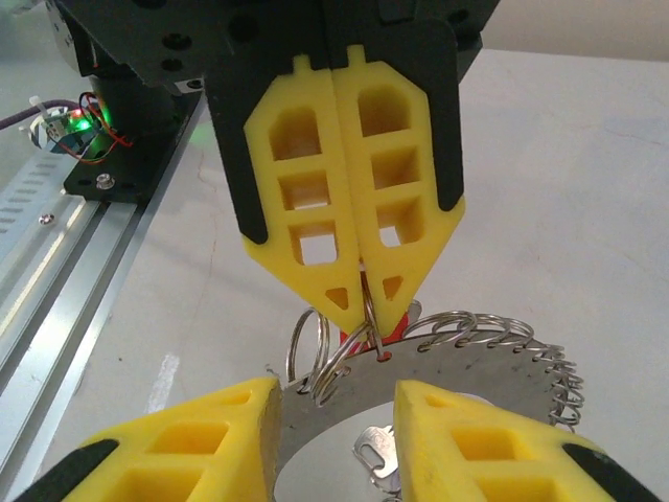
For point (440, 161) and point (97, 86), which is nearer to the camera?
point (440, 161)

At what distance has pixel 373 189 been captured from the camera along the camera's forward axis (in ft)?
0.294

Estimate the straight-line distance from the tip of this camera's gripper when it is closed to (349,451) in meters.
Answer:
0.143

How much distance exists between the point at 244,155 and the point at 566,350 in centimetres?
25.7

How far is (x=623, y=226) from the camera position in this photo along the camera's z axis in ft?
1.118

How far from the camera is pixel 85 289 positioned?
27.6 centimetres

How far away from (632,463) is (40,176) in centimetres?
46.4

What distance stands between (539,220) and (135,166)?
342mm

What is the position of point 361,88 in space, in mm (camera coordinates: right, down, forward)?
(6, -33, 83)

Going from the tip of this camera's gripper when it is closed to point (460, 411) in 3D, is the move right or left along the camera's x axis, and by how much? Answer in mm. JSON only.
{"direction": "right", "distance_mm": 22}

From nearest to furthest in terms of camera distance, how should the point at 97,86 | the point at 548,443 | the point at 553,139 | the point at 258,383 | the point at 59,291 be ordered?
1. the point at 548,443
2. the point at 258,383
3. the point at 59,291
4. the point at 97,86
5. the point at 553,139

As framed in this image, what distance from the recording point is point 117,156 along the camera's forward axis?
13.83 inches

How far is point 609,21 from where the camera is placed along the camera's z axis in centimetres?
58.2

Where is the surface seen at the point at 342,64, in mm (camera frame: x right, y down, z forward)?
(2, -37, 82)

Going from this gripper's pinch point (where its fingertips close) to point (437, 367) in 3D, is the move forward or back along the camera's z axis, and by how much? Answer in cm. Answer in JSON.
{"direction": "forward", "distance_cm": 2.8}

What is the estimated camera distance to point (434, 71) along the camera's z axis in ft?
0.275

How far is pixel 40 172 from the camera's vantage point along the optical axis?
1.142 ft

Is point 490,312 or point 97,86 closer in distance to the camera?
point 490,312

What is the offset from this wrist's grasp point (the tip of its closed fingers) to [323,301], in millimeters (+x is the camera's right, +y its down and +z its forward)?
(-3, -22, 4)

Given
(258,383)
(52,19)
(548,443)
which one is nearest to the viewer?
(548,443)

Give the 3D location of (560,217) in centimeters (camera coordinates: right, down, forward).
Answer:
(19.3, -2.9, 34.5)

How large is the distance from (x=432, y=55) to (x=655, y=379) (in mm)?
274

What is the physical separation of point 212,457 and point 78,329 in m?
0.242

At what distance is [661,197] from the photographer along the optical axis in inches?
14.49

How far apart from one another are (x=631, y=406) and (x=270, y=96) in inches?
10.81

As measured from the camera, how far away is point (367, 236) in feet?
0.310

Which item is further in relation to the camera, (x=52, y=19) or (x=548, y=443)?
(x=52, y=19)
